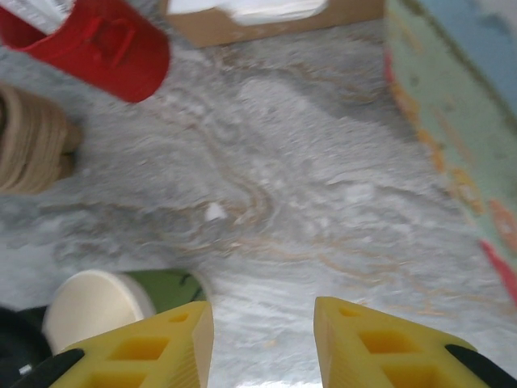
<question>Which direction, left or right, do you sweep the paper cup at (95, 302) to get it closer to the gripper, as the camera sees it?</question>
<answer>right</answer>
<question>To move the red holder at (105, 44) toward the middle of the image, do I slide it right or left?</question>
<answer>right</answer>
